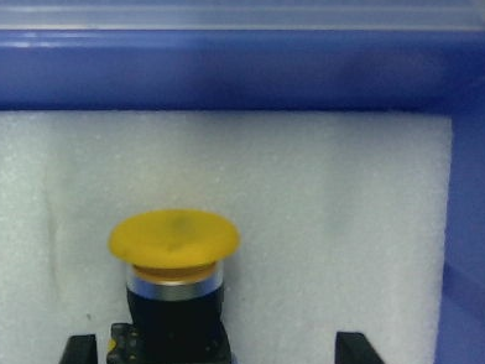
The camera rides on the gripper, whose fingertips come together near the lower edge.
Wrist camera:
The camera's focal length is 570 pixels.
Measured left/right from the fingertips, the yellow button at (x=167, y=239) sits 13mm to the left.
In the camera picture, the vertical way to aim at the yellow button at (x=167, y=239) is up.
Along the tool axis, the yellow button at (x=167, y=239) sits beyond the tool tip by 7mm.
